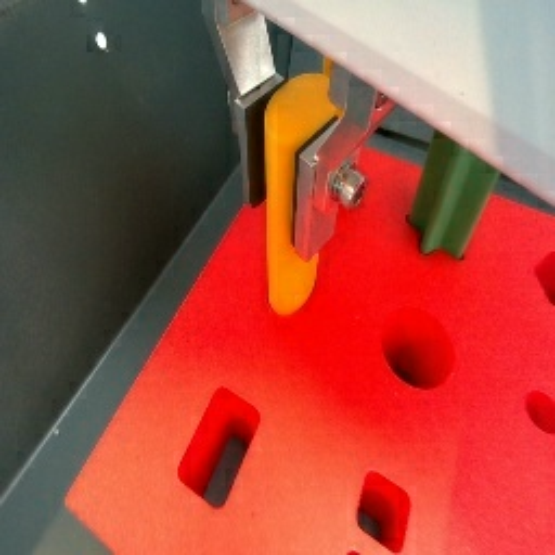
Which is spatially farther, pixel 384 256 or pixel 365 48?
pixel 384 256

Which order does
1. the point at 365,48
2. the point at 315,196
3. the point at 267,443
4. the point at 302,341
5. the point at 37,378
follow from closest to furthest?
the point at 365,48 → the point at 315,196 → the point at 267,443 → the point at 302,341 → the point at 37,378

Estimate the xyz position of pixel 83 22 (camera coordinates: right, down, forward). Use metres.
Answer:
(-0.106, -0.108, 0.188)

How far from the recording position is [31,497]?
0.186 meters

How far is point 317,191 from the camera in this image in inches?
4.87

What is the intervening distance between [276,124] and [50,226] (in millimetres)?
144

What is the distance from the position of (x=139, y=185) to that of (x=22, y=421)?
12.8 cm

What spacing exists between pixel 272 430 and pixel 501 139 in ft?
0.400

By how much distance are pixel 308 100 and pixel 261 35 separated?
26mm

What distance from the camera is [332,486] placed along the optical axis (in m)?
0.140

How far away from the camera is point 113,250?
22.4 cm

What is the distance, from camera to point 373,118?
0.102m

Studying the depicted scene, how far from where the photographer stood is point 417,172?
0.232 metres

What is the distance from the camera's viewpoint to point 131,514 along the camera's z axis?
0.137 metres

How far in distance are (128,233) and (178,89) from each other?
3.48 inches

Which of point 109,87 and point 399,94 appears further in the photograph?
point 109,87

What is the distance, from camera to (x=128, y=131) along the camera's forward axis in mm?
221

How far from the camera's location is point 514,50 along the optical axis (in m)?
0.056

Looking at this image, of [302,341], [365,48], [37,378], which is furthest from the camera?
[37,378]

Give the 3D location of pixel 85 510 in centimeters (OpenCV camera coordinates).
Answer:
(-7.6, 7.2, 13.8)

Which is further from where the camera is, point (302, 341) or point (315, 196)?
point (302, 341)

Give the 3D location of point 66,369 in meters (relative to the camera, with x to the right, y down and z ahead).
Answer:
(-0.126, 0.043, 0.207)
